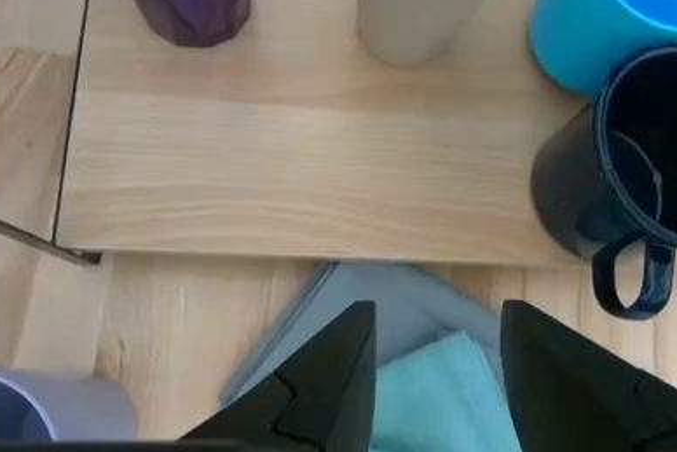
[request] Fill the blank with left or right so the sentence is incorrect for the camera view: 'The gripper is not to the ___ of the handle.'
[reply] left
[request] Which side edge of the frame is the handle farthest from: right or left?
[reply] left
